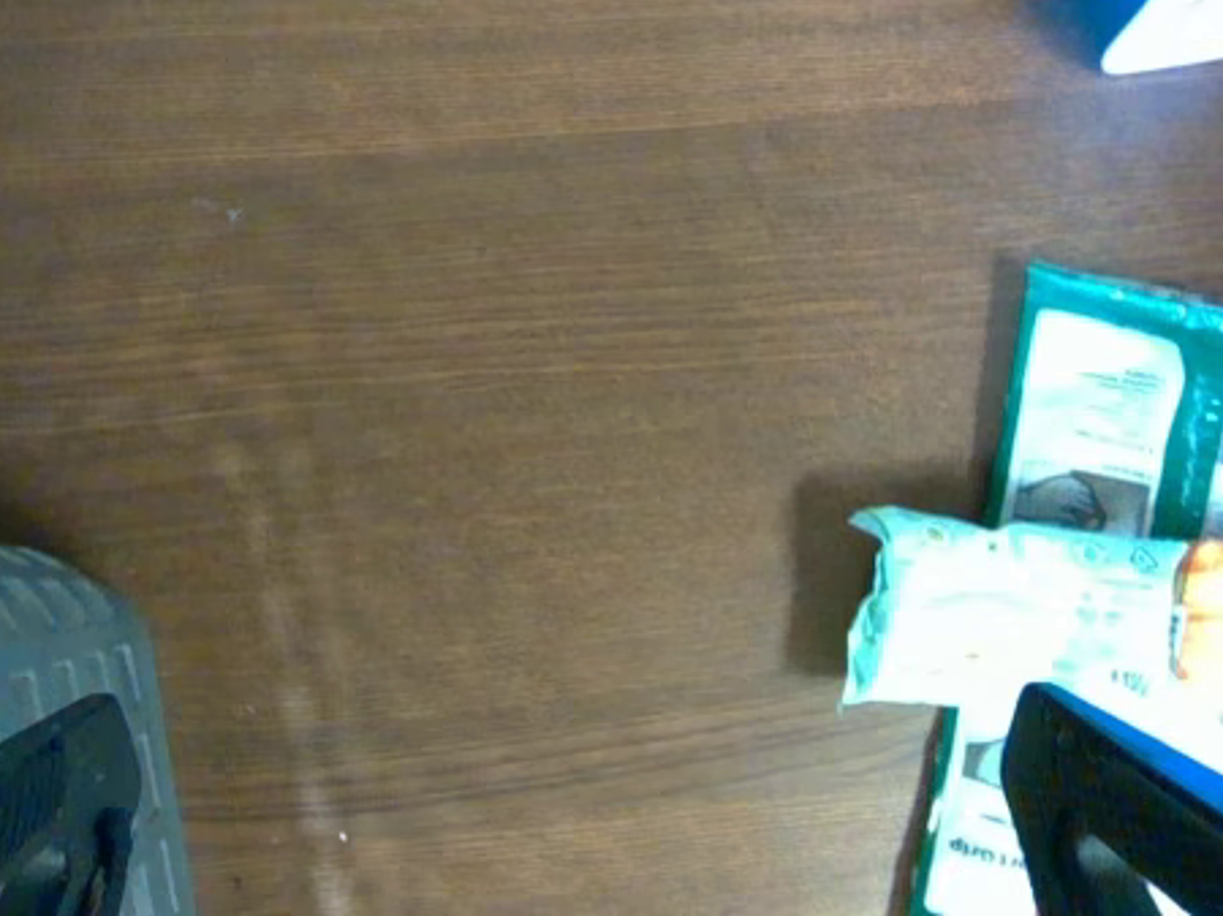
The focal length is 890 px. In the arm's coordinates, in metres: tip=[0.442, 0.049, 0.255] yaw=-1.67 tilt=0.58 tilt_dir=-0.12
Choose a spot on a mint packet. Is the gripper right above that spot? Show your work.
Mint packet: pixel (1175, 409)
Going straight down, the gripper lands at: (564, 592)
Error right in the picture ≈ 0.247 m
Error up in the picture ≈ 0.075 m
Picture right, in the arm's axes = (cos(yaw), sin(yaw)) = (cos(-1.67), sin(-1.67)) = (-0.099, -0.995)
Picture up, in the arm's axes = (-sin(yaw), cos(yaw)) = (0.995, -0.099)
Move = error right * picture right + error up * picture up = 0.247 * (-0.099, -0.995) + 0.075 * (0.995, -0.099) = (0.050, -0.253) m
New position = tip + move = (0.442, 0.049) + (0.050, -0.253) = (0.492, -0.204) m
Distance to move = sqrt(0.050^2 + (-0.253)^2) = 0.258 m
Lined up (within 0.02 m)? 0.258 >= 0.02, so no
